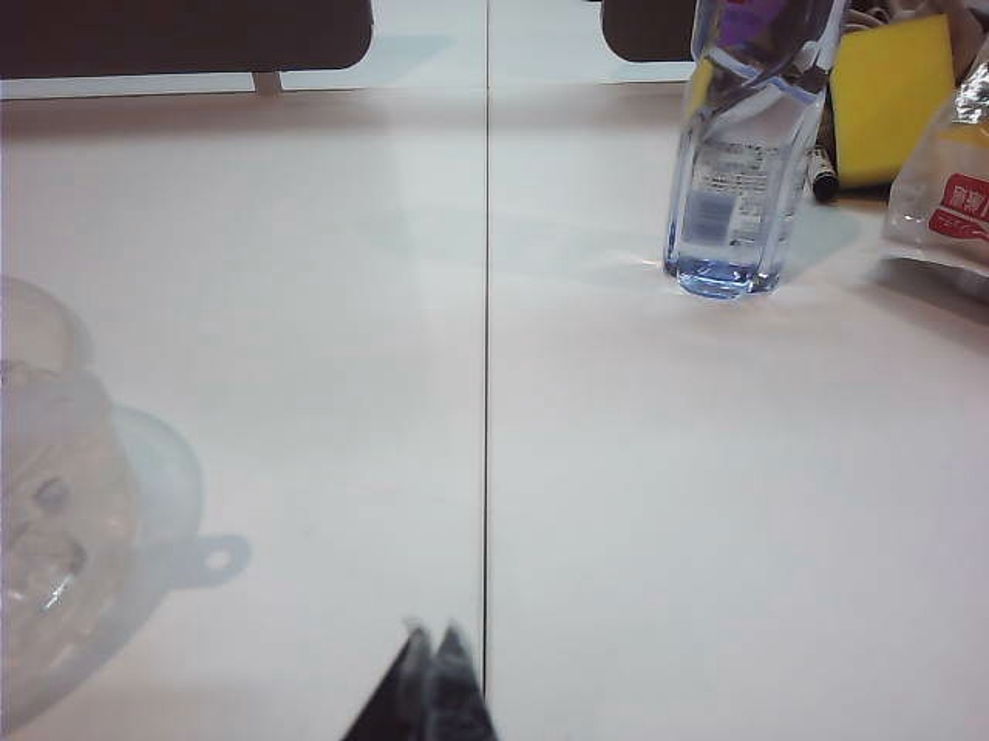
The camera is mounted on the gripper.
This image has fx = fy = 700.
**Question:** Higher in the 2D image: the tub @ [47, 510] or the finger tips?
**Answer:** the tub @ [47, 510]

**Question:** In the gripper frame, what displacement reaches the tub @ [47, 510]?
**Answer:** left 12.9 cm; down 6.5 cm; forward 9.3 cm

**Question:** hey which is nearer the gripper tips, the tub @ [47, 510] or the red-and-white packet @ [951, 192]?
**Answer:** the tub

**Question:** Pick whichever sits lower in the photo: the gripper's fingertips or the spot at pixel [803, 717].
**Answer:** the spot at pixel [803, 717]

